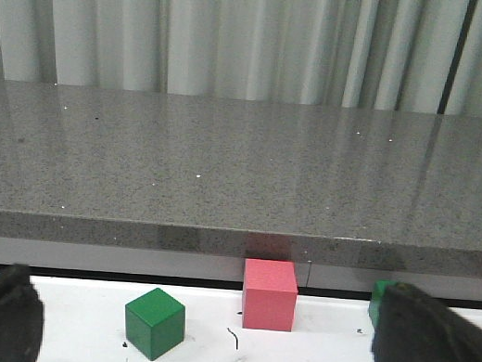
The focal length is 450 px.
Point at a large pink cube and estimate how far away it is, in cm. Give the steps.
Position in the image: (269, 278)
Opposite edges: (267, 328), (272, 261)
Span in pixels = sqrt((272 - 267)^2 + (328 - 261)^2) = 67 px
Real span ≈ 8.0 cm
Depth = focal length * real span / span in pixels = 450 * 8.0 / 67 = 53.7 cm
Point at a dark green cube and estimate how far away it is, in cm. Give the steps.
Position in the image: (156, 316)
Opposite edges: (129, 339), (181, 304)
Span in pixels = sqrt((181 - 129)^2 + (339 - 304)^2) = 63 px
Real span ≈ 7.1 cm
Depth = focal length * real span / span in pixels = 450 * 7.1 / 63 = 50.7 cm
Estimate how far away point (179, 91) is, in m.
1.124
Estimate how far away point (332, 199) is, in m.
0.653
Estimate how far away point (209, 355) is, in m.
0.503
